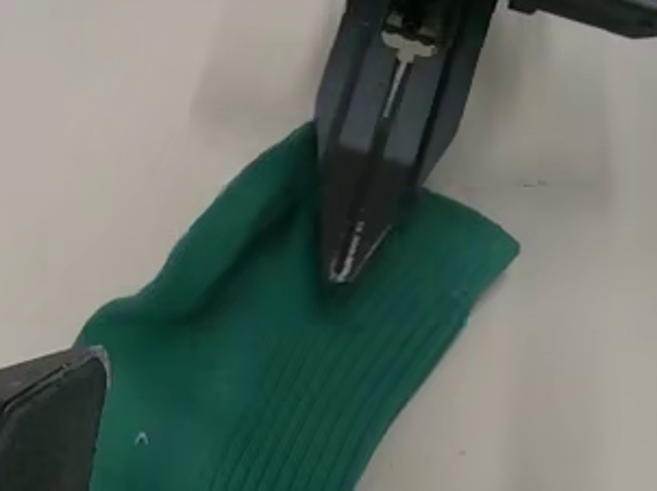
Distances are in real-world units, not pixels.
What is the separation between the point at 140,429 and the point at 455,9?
4.68 inches

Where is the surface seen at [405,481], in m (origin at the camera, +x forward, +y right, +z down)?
(0.186, 0.017, 0.051)

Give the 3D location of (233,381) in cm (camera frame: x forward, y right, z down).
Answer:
(19.7, -2.2, 3.1)

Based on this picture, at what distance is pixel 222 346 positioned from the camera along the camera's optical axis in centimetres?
20.5

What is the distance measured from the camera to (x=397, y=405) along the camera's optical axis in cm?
19.4

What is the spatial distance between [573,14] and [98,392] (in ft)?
0.470

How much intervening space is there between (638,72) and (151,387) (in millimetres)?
169

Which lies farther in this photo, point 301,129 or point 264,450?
point 301,129

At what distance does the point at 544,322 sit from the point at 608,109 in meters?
0.078

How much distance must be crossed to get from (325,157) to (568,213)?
7.0 cm

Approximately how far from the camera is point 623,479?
18.1 cm

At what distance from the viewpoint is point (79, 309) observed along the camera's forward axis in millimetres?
226

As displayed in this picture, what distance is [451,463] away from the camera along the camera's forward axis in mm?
188

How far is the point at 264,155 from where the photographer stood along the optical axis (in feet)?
0.785

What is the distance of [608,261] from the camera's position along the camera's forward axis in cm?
21.6

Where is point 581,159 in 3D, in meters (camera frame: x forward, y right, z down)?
(0.239, 0.070, -0.024)

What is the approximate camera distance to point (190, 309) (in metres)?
0.212

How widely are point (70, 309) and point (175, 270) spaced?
0.033 meters

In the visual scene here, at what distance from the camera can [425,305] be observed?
204mm
